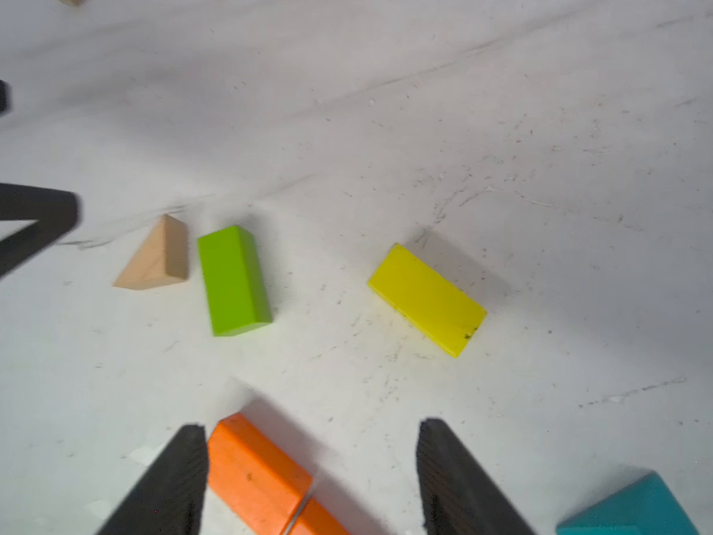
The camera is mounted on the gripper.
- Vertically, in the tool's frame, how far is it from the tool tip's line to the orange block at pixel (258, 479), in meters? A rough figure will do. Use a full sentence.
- Seen from the wrist camera, the orange block at pixel (258, 479) sits off the gripper axis vertically, at 0.13 m down.
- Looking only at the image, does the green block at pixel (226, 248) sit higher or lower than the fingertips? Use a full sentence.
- In the image, the green block at pixel (226, 248) appears higher than the fingertips.
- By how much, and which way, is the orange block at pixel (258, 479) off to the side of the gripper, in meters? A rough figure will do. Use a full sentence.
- Taken left-right from the claw, the orange block at pixel (258, 479) is located 0.03 m to the left.
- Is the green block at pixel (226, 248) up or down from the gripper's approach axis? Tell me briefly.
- Go down.
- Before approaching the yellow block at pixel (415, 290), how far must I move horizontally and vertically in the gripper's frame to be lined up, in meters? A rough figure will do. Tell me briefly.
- Move 0.06 m to the right and 0.05 m down.
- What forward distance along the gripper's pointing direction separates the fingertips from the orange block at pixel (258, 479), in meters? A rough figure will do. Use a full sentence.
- The axial distance from the jaws to the orange block at pixel (258, 479) is 0.07 m.
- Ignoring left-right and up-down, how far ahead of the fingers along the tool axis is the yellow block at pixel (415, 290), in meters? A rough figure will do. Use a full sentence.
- Along the gripper's pointing direction, the yellow block at pixel (415, 290) lies ahead of the fingertips by 0.12 m.
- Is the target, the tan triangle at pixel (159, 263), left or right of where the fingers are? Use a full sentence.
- Relative to the gripper, the tan triangle at pixel (159, 263) is on the left.
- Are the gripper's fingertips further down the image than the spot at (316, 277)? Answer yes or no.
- Yes.
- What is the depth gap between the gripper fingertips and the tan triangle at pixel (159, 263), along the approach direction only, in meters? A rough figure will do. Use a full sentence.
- Looking down the gripper's axis, the fingertips are behind the tan triangle at pixel (159, 263) by 0.16 m.
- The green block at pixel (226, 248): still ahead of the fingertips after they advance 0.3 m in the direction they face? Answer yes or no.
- no
